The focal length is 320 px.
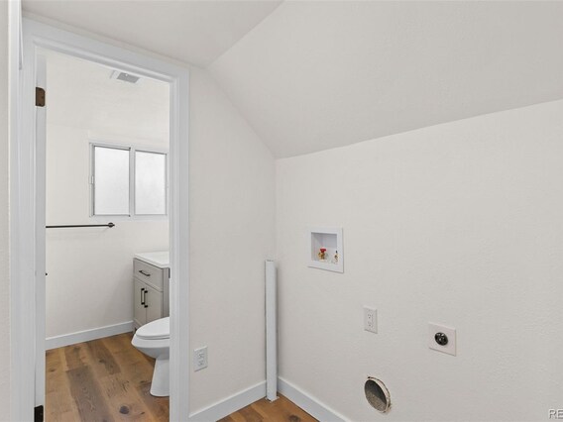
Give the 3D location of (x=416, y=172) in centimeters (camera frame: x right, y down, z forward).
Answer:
(61, -17, 143)

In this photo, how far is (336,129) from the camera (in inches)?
67.0

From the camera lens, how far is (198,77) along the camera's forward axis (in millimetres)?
1912

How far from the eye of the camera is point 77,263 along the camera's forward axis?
3181 mm

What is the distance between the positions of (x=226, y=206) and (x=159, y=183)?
6.87 ft

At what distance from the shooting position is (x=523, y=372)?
111 cm

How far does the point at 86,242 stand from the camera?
10.6 ft

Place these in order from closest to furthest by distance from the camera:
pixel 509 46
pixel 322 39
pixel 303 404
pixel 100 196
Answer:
pixel 509 46, pixel 322 39, pixel 303 404, pixel 100 196

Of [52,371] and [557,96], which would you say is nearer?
[557,96]

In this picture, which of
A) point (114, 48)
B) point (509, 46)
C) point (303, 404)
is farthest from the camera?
point (303, 404)

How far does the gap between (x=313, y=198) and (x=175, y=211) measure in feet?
2.63

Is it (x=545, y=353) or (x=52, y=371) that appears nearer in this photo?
(x=545, y=353)

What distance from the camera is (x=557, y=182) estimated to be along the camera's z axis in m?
1.04

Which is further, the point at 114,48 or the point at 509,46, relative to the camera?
the point at 114,48

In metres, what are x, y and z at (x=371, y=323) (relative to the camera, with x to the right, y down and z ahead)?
(0.46, 0.58, 1.63)

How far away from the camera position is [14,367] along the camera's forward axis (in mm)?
1262

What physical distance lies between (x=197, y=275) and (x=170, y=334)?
13.7 inches

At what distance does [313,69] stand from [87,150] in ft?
8.86

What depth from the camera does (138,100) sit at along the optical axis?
249 cm

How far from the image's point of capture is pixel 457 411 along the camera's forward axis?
4.25 feet

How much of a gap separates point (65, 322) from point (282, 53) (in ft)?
10.3

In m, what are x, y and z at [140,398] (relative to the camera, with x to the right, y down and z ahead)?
(-0.94, 1.26, 2.20)

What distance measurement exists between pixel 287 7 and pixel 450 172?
0.98 m
